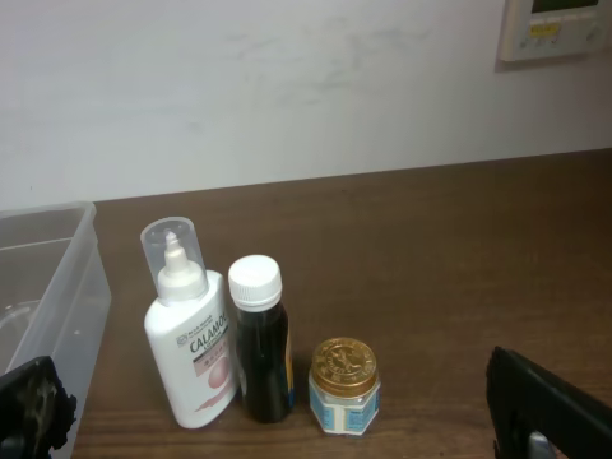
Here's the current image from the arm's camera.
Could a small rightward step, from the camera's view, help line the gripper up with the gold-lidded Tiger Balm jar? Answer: yes
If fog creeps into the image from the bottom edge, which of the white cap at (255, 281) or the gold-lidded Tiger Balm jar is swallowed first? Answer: the gold-lidded Tiger Balm jar
